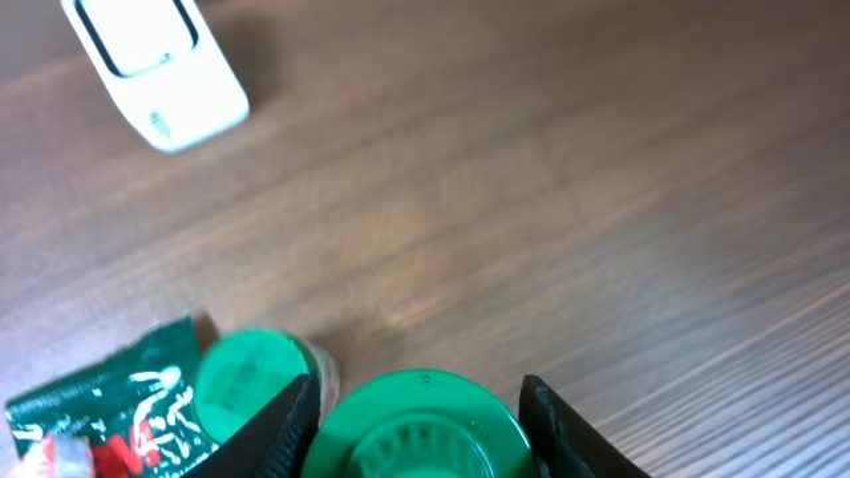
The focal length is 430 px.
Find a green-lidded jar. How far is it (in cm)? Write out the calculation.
Location: (420, 425)
Edge pixels: (324, 423), (517, 423)
Size in pixels = 517 - 324 = 193 px
Real size ≈ 3.5 cm
Distance from the camera = focal length · real size / size in pixels = 430 · 3.5 / 193 = 7.8 cm
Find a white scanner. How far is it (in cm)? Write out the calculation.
Location: (146, 37)
Edge pixels: (107, 86), (209, 29)
Size in pixels = √((209 - 107)² + (86 - 29)²) = 117 px
Real size ≈ 8.9 cm
Distance from the camera = focal length · real size / size in pixels = 430 · 8.9 / 117 = 32.7 cm
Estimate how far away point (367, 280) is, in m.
0.34
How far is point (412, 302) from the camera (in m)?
0.33
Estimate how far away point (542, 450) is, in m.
0.08
